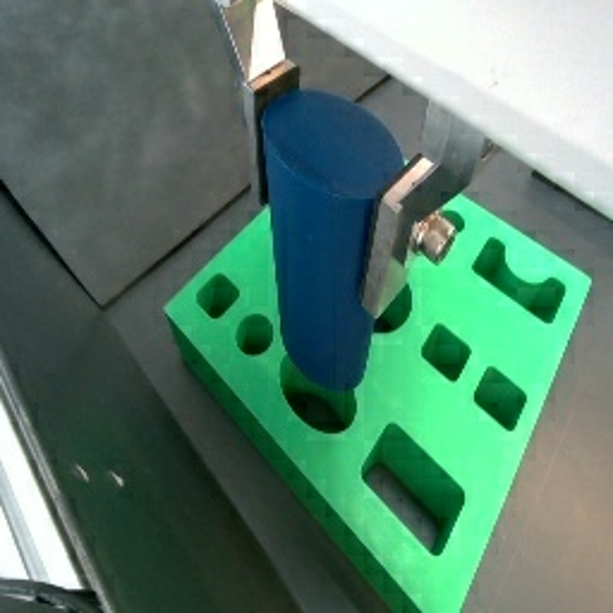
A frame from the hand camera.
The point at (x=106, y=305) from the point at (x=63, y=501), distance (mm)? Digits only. 242
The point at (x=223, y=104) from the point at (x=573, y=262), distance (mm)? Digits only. 364
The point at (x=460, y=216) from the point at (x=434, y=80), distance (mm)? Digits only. 268
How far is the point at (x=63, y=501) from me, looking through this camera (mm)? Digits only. 120
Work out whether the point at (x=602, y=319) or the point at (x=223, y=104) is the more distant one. point at (x=223, y=104)
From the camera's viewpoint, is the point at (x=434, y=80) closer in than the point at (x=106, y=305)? Yes.
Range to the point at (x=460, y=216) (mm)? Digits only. 316
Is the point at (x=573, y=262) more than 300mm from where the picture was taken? Yes.
